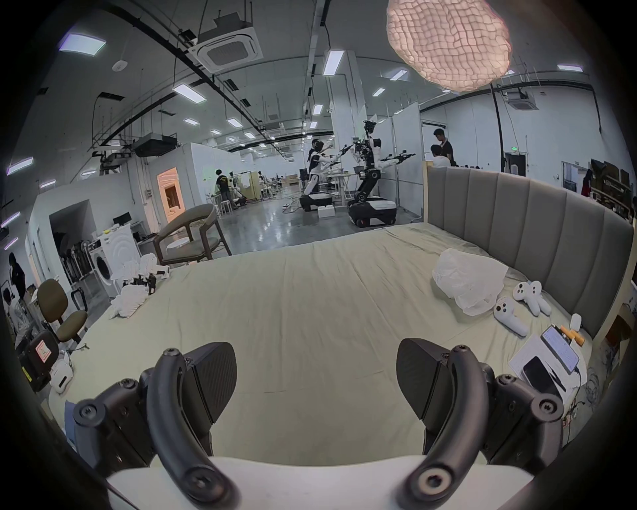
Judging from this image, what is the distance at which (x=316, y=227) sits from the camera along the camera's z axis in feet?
9.898

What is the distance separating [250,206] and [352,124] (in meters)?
4.342

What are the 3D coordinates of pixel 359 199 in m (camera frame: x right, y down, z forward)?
(0.586, -0.817, 2.627)

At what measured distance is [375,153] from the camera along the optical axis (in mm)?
2190

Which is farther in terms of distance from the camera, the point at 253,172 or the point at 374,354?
the point at 253,172

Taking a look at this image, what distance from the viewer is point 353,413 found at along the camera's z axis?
0.816 feet

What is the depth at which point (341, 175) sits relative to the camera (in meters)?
3.706

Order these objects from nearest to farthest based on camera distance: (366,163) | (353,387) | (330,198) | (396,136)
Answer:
(353,387), (366,163), (396,136), (330,198)

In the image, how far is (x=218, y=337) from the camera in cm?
44.7

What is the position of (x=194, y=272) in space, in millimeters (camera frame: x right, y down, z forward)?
(-672, 89, 878)

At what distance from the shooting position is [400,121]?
2398 mm

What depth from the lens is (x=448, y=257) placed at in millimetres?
502

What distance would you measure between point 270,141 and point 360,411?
26.512ft

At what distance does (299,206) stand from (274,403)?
468.8 centimetres

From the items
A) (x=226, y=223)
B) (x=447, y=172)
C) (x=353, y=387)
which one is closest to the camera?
(x=353, y=387)

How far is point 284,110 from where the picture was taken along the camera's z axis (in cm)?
613.1

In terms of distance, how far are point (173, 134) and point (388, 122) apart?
7.189m

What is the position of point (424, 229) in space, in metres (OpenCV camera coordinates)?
(0.590, -0.147, 0.947)

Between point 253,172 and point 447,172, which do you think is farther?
point 253,172

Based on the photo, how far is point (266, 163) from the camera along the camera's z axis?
22.076 ft

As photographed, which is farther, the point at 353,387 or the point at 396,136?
the point at 396,136

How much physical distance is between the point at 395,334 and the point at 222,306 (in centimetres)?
53.8

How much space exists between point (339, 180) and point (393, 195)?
1.220m
